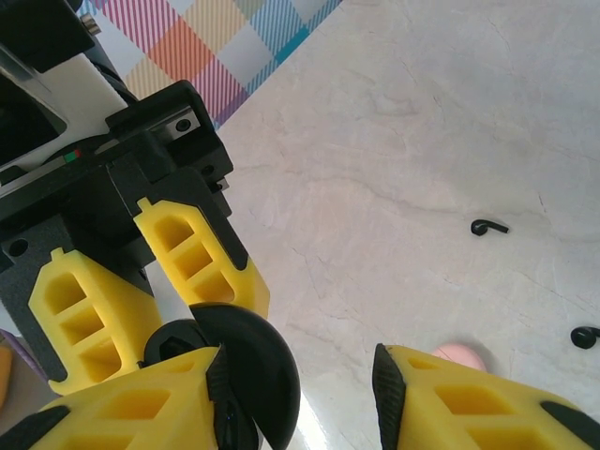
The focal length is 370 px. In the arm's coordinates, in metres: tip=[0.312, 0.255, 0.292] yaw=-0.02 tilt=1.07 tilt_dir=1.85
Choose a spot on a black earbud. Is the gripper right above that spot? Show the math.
Black earbud: at (584, 337)
Going straight down, the gripper lands at: (460, 419)
Error right in the image ≈ 0.104 m
Error up in the image ≈ 0.054 m
Image right, in the arm's axes = (cos(yaw), sin(yaw)) = (cos(-0.02), sin(-0.02)) = (1.000, -0.020)
Image up, in the arm's axes = (-sin(yaw), cos(yaw)) = (0.020, 1.000)
Move = error right · image right + error up · image up = 0.104 · (1.000, -0.020) + 0.054 · (0.020, 1.000) = (0.105, 0.052) m
Target = tip + move = (0.312, 0.255) + (0.105, 0.052) = (0.417, 0.307) m
Length of the move = √(0.105² + 0.052²) = 0.117 m
Lined up (within 0.02 m)? 0.117 ≥ 0.02, so no
